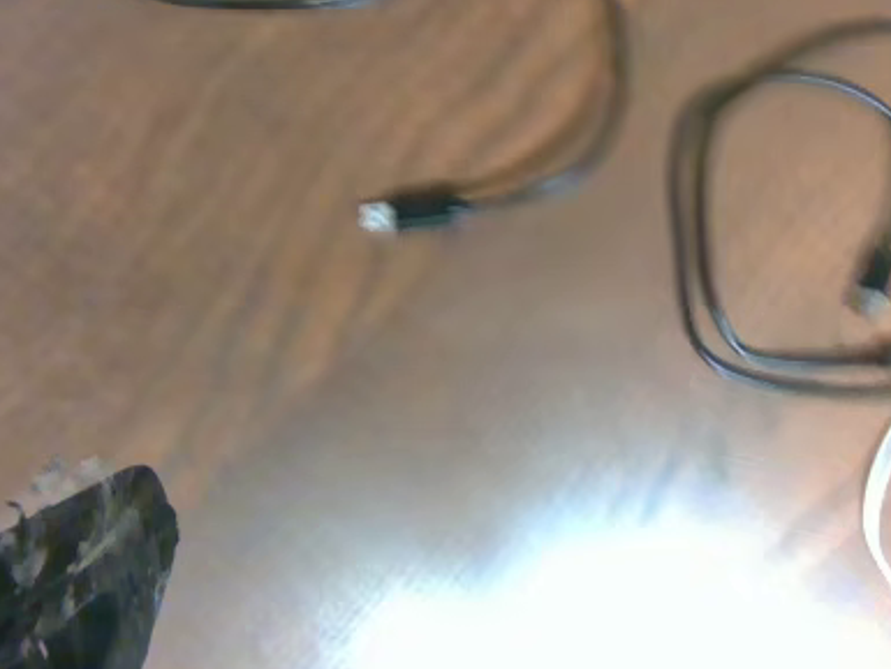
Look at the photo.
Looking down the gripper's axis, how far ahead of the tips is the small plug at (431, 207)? About 25.1 cm, forward only.
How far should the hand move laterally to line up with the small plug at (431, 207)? It's 4.8 cm left.
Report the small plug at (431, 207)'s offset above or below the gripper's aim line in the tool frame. It's 4.3 cm down in the gripper's frame.
